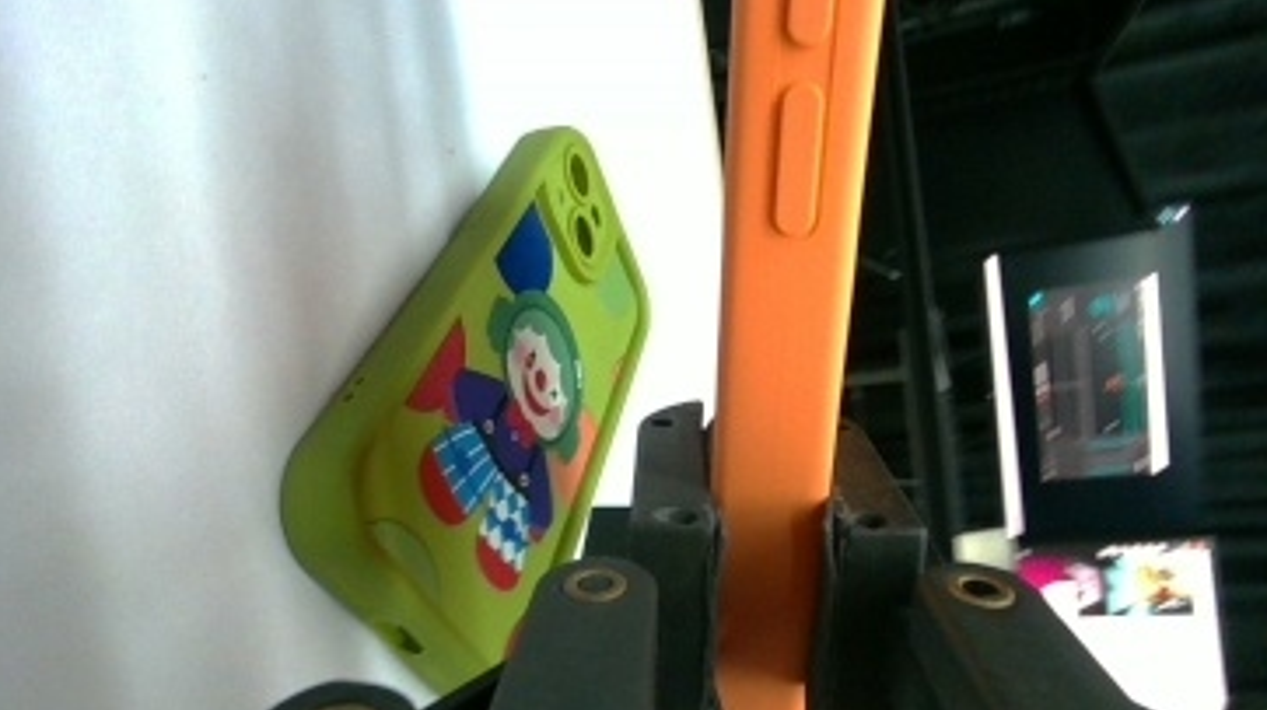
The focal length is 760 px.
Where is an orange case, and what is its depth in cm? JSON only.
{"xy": [806, 33], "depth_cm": 6.5}
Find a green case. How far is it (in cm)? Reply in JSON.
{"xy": [439, 484], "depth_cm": 15.0}
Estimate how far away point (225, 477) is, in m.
0.118
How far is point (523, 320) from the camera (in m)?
0.186
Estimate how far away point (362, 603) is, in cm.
13.5
